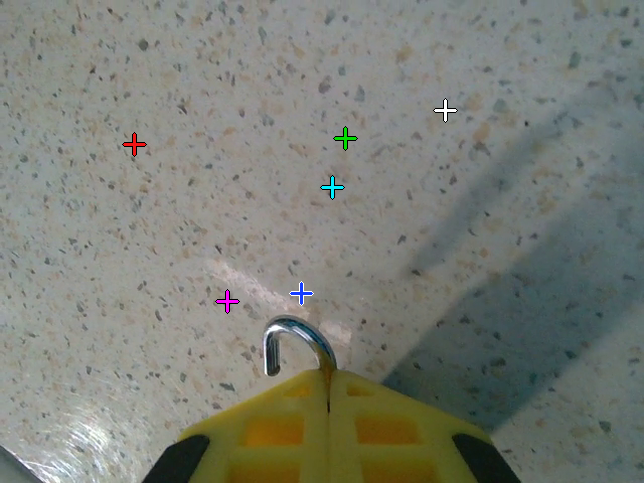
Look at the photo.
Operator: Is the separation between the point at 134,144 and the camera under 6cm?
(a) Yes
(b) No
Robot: (b)
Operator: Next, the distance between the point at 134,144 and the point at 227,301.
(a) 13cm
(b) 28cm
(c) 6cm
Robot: (c)
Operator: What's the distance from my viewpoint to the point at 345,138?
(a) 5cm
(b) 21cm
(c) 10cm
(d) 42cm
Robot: (c)
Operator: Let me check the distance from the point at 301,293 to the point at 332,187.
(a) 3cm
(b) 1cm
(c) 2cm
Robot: (a)
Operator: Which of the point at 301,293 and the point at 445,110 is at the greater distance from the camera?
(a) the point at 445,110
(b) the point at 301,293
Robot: (b)
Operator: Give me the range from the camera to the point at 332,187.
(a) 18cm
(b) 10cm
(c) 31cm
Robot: (b)
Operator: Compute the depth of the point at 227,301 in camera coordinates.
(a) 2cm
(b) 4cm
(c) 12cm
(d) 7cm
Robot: (c)
